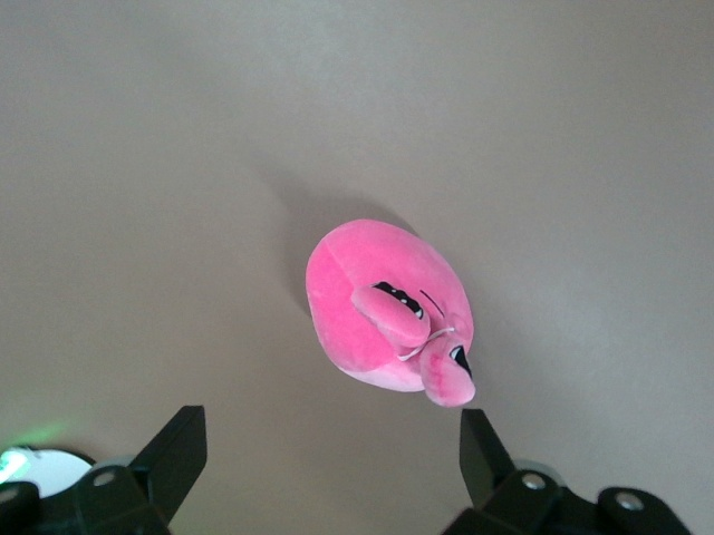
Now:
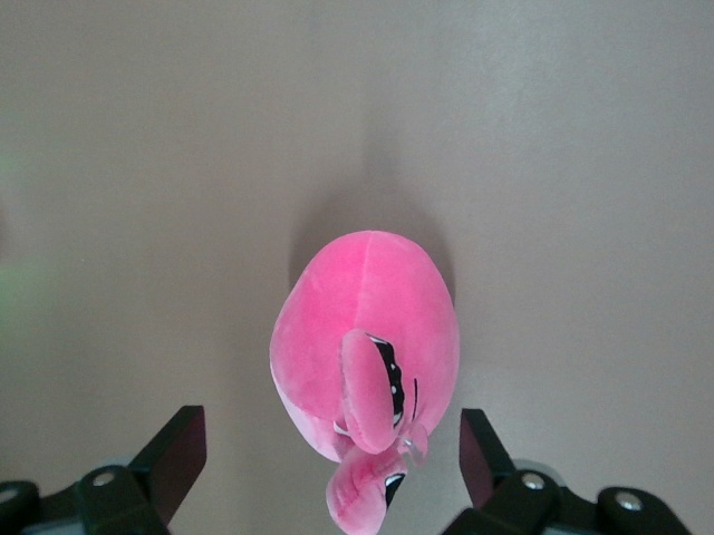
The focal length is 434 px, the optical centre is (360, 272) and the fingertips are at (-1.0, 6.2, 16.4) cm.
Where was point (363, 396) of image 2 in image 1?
[383, 314]
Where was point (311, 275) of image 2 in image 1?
[312, 292]
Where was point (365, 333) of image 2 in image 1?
[362, 287]
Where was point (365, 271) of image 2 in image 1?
[338, 260]
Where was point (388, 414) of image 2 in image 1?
[408, 313]
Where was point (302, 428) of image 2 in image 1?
[387, 381]
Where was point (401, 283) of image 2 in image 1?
[364, 247]
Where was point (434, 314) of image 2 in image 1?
[399, 246]
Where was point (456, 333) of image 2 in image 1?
[428, 246]
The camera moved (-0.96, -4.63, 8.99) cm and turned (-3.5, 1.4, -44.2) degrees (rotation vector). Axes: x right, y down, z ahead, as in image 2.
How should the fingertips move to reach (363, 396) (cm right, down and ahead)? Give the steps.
Match in image 1: (383, 314)
Lens distortion: small
With the camera's turn undone = (383, 314) rotated by (3.5, -1.4, 44.2) degrees = (347, 290)
Disparity in y = 290 - 396 = -106 px
Pixels from centre = 290 - 272 = 18 px
Depth = (focal length * move down - pixels from centre * move ahead) / disparity = (434 * (-4.63) - 18 * 8.99) / (-106) = (-2009.42 - 161.82) / (-106) = -2171.24 / (-106) = 20.5 cm
Right of the camera = (x - centre x) * depth / focal length = (363 - 360) * 20.5 / 434 = 0.1 cm
Down from the camera = (y - centre y) * depth / focal length = (396 - 272) * 20.5 / 434 = 5.9 cm
From the fingertips = (right, down, depth) - fingertips = (0.1, 5.9, 20.5) - (-1.0, 6.2, 16.4) = (1.1, -0.3, 4.1) cm
Is that point where the fingertips would close? no
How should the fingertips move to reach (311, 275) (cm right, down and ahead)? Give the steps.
Match in image 1: (312, 292)
Lens distortion: small
With the camera's turn undone = (312, 292) rotated by (3.5, -1.4, 44.2) degrees = (312, 225)
Disparity in y = 225 - 275 = -50 px
Pixels from centre = 225 - 272 = -47 px
Depth = (focal length * move down - pixels from centre * move ahead) / disparity = (434 * (-4.63) - (-47) * 8.99) / (-50) = (-2009.42 - (-422.53)) / (-50) = -1586.89 / (-50) = 31.7 cm
Right of the camera = (x - centre x) * depth / focal length = (311 - 360) * 31.7 / 434 = -3.6 cm
Down from the camera = (y - centre y) * depth / focal length = (275 - 272) * 31.7 / 434 = 0.2 cm
From the fingertips = (right, down, depth) - fingertips = (-3.6, 0.2, 31.7) - (-1.0, 6.2, 16.4) = (-2.6, -6.0, 15.3) cm
Is that point where the fingertips would close? no
